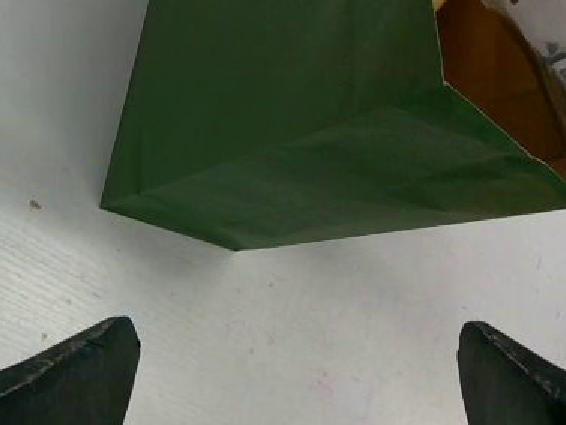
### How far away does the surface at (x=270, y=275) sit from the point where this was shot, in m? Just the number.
0.475

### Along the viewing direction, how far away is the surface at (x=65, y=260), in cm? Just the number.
37.7

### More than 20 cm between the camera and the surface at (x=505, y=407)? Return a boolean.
false

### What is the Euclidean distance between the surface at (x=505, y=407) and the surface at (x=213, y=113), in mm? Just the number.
226

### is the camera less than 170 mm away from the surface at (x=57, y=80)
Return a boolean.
false

